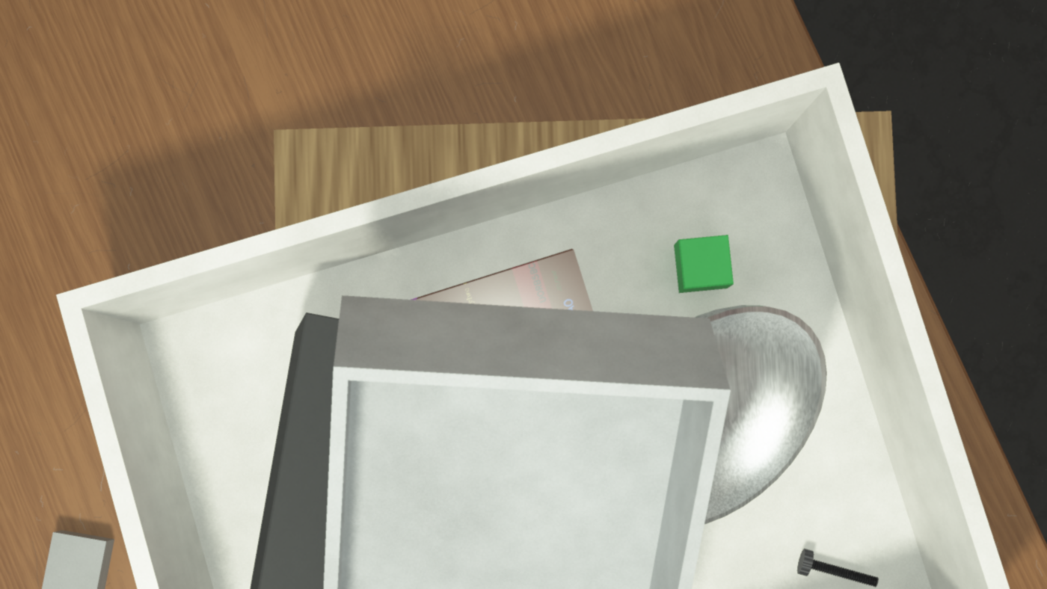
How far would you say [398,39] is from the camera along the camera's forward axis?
2.906ft

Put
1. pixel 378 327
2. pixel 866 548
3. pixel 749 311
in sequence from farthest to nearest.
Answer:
pixel 866 548 > pixel 749 311 > pixel 378 327

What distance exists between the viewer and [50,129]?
880mm

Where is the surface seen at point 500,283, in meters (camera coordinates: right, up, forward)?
(-0.011, 0.005, 0.765)

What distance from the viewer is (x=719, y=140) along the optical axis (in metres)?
0.83

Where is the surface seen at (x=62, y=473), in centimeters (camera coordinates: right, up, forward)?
(-25.8, -10.0, 86.3)

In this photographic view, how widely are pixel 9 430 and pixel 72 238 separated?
4.44 inches

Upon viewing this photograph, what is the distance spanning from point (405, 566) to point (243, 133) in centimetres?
28.4

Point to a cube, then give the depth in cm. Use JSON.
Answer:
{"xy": [703, 264], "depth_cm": 84.4}

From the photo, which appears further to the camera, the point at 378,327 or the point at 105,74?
the point at 105,74

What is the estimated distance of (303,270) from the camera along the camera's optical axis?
0.85 m

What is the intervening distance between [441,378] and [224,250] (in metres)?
0.18

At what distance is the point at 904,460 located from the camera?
83.1 cm

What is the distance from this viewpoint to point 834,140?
77.8 cm

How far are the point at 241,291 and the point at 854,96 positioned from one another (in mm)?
1046

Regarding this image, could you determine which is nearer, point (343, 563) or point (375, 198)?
point (343, 563)

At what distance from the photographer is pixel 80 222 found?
2.873 feet

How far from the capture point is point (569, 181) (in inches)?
32.18
